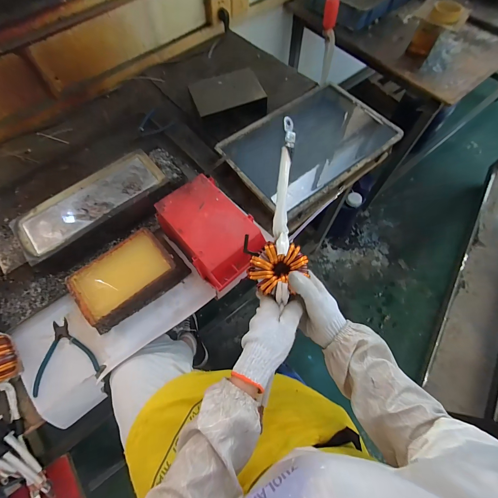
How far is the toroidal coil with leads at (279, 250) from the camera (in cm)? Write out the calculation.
Edge pixels: (295, 132), (258, 290)
True span across the view ≈ 26.4 cm
Span in the image = √((295 − 258)² + (290 − 132)²) = 162 px
Focal length ≈ 270 px
Depth = focal length × true span / span in the image = 270 × 26.4 / 162 = 44.0 cm
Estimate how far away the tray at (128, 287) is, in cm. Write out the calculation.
Edge pixels: (80, 312), (173, 249)
True span across the view ≈ 24.7 cm
Span in the image = √((173 − 80)² + (312 − 249)²) = 112 px
Depth = focal length × true span / span in the image = 270 × 24.7 / 112 = 59.5 cm
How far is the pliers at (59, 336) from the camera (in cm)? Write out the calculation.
Edge pixels: (32, 390), (105, 366)
True span across the view ≈ 16.1 cm
Span in the image = √((105 − 32)² + (390 − 366)²) = 77 px
Depth = focal length × true span / span in the image = 270 × 16.1 / 77 = 56.5 cm
